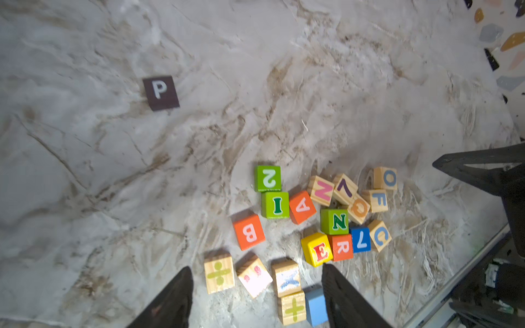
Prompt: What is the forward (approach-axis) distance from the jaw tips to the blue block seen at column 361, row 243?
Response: approx. 11.7 cm

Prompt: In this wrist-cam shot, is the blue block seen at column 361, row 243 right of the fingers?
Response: yes

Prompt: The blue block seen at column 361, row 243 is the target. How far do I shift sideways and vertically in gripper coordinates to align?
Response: 13.8 cm right, 10.5 cm down

